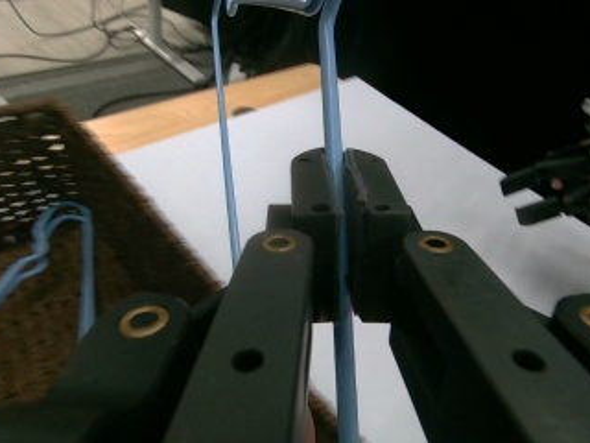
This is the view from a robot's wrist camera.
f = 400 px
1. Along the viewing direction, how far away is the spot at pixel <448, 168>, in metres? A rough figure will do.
The spot at pixel <448, 168> sits about 0.60 metres away.
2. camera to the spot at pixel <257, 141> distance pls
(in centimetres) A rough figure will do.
Maybe 54 centimetres.
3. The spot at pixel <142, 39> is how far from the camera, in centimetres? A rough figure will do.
198 centimetres or so.
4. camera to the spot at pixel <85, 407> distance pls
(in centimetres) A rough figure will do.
The depth is 5 centimetres.
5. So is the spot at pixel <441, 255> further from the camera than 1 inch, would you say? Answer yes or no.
yes
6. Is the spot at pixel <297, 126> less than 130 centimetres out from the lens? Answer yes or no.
yes
